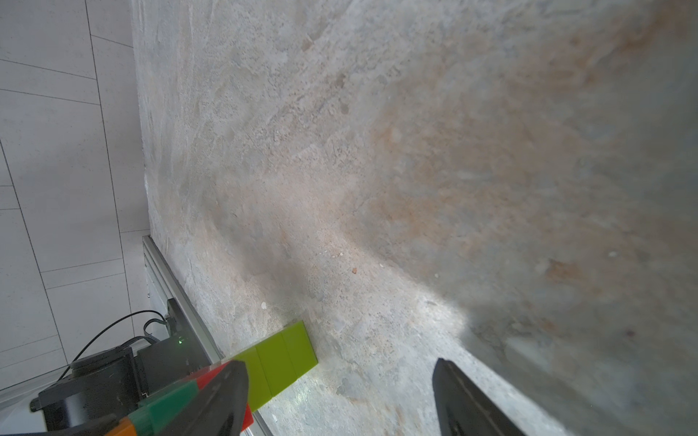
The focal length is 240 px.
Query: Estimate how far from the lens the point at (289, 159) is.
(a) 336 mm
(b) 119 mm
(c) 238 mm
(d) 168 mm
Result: (d)
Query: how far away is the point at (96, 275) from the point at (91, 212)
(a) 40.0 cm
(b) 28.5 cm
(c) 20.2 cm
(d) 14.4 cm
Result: (d)
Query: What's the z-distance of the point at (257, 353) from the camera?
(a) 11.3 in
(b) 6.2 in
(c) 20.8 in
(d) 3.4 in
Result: (b)
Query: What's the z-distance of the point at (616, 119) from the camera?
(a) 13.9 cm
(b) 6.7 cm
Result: (b)
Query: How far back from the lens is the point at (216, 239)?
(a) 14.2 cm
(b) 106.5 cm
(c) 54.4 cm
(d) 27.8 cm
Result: (d)
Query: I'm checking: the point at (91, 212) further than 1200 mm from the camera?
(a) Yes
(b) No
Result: (b)
